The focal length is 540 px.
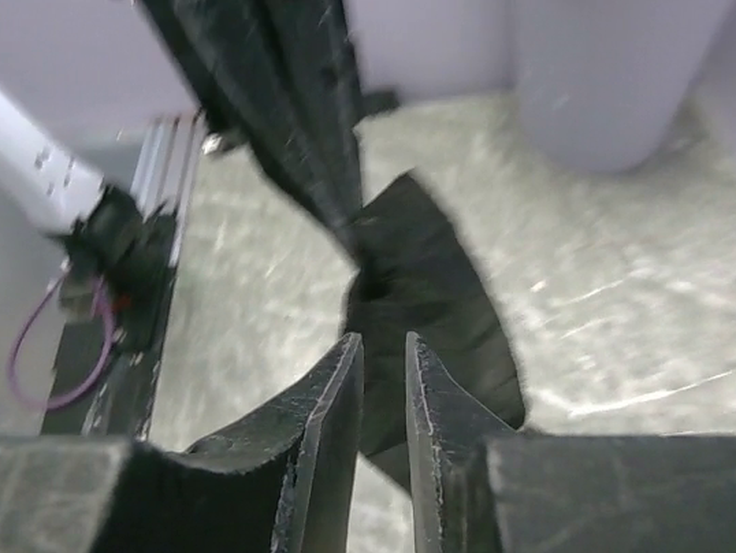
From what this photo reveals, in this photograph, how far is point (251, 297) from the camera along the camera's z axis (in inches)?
25.51

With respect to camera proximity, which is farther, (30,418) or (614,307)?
(30,418)

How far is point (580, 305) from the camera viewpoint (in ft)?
1.88

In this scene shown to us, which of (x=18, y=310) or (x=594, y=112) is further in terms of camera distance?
(x=18, y=310)

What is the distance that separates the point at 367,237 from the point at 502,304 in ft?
1.31

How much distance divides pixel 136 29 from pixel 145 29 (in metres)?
0.01

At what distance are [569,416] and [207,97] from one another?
0.45 meters

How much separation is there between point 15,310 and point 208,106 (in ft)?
1.99

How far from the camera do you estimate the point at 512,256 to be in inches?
24.41

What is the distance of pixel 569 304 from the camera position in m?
0.58

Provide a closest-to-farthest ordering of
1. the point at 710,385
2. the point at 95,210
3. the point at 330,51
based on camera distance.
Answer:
the point at 330,51 < the point at 710,385 < the point at 95,210

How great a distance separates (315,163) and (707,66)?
741 mm

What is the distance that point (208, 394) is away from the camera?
0.59 m

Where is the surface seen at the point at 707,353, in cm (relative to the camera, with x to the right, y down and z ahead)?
(34.6, 7.9, 52.2)

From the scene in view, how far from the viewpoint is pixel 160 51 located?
2.500ft

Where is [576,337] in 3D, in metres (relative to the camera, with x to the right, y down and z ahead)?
(0.220, 0.064, 0.554)

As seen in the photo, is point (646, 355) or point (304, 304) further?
point (304, 304)

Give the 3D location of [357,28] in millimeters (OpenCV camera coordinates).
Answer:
(-13, -338, 734)

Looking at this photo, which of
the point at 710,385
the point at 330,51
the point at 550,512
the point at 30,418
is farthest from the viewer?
the point at 30,418

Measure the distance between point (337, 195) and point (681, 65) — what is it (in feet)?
1.65

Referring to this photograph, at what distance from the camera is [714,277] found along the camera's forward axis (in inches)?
22.26

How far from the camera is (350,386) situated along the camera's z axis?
0.378 ft

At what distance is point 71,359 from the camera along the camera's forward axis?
0.64 metres
